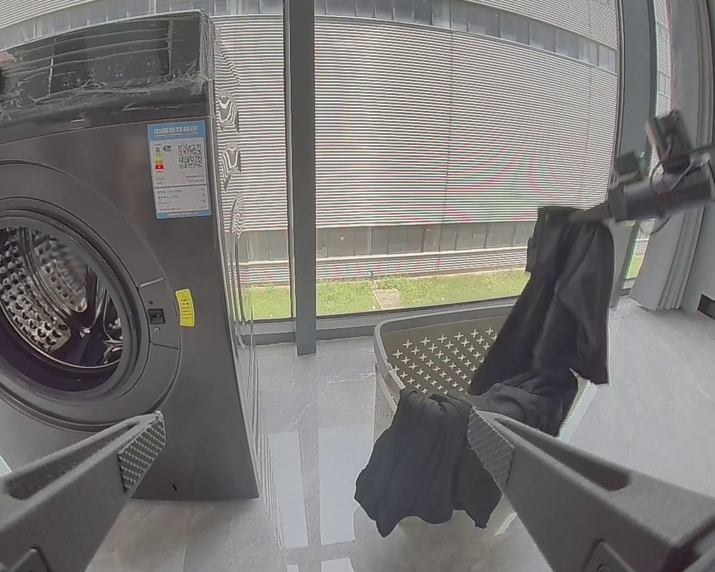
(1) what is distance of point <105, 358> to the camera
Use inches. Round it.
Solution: Approx. 17 inches
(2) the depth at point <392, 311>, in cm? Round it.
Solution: Approx. 128 centimetres
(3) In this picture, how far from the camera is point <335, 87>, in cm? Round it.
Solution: Approx. 89 centimetres
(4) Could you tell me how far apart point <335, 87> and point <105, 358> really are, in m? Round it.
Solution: Approx. 0.93 metres
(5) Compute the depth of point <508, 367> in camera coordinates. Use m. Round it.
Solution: Approx. 0.56 metres
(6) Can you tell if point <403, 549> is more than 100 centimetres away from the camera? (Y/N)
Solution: N
